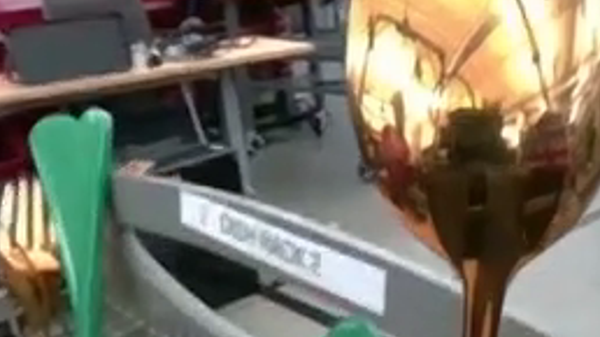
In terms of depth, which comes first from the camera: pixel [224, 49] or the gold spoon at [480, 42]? The gold spoon at [480, 42].
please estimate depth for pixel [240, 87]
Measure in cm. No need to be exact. 351 cm.
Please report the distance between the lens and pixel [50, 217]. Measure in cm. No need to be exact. 35 cm.
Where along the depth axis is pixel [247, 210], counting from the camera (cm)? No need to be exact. 23 cm.
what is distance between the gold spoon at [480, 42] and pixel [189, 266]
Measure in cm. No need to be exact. 250 cm.
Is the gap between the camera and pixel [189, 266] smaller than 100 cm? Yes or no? No.
